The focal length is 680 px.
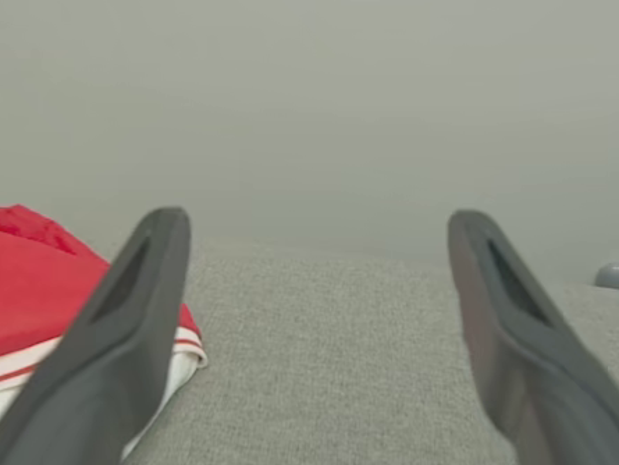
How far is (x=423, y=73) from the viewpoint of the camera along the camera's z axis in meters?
0.657

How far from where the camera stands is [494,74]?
0.646 m

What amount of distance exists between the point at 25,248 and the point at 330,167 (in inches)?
16.68

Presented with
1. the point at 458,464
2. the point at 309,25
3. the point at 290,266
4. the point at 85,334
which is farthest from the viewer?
the point at 309,25

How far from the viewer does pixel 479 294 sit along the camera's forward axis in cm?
9.1

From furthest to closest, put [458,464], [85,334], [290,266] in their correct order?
[290,266] > [458,464] > [85,334]

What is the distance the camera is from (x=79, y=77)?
722mm

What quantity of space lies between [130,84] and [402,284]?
16.75 inches

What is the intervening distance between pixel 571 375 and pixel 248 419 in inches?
9.10

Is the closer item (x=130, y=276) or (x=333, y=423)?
(x=130, y=276)

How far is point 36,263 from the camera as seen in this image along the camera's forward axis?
1.076 ft

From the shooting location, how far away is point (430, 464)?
0.276 meters

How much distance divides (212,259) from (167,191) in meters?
0.354

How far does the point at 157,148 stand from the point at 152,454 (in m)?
0.513

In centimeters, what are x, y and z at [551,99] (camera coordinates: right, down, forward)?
(23.7, -13.0, 64.7)

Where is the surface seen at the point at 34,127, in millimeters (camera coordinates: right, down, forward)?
(-300, -117, 759)

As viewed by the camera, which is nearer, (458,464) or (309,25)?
(458,464)

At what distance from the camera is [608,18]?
1.985 feet

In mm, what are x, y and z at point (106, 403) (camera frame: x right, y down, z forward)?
(-21, 18, 75)

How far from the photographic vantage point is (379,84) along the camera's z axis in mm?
670

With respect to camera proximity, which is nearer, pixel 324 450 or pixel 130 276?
pixel 130 276

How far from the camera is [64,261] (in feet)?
1.096

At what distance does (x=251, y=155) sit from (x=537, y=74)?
0.303 metres
